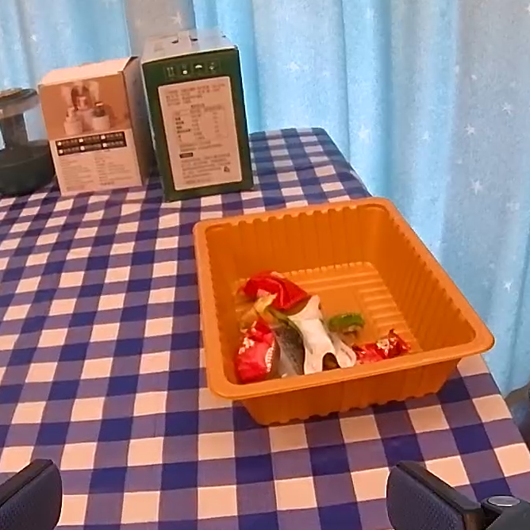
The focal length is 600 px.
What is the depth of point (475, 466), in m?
0.405
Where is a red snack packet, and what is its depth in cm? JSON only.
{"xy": [289, 295], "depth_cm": 58.1}
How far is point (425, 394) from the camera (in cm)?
46.8
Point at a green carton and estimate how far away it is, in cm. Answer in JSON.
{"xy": [193, 80], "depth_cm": 72.5}
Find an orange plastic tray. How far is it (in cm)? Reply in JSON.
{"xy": [351, 252], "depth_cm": 63.7}
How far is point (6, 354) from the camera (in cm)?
58.8
